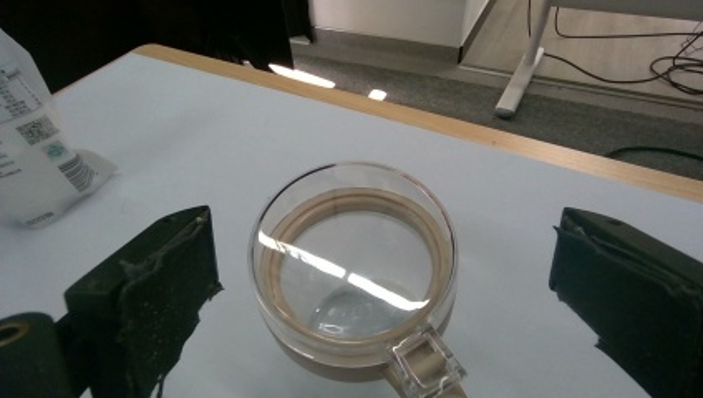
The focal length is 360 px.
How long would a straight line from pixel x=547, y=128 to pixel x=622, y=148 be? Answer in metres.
roughly 0.230 metres
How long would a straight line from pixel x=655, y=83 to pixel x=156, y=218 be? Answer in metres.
roughly 1.754 metres
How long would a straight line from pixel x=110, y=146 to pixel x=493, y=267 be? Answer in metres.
roughly 0.370 metres
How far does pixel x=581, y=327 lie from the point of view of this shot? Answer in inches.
roughly 8.1 inches
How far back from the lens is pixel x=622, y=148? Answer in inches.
roughly 45.9 inches
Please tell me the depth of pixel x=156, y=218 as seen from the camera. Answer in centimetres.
roughly 29.2 centimetres
